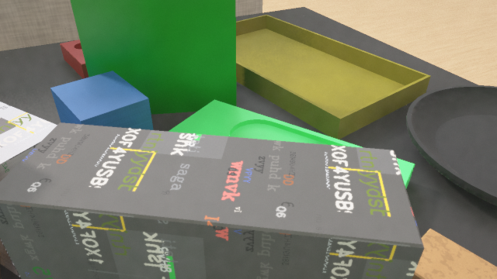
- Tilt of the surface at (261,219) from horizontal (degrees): 0
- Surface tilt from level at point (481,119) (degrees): 0
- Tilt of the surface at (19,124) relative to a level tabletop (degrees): 0
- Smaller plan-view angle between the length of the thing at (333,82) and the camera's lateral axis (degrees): 52
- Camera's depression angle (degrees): 35
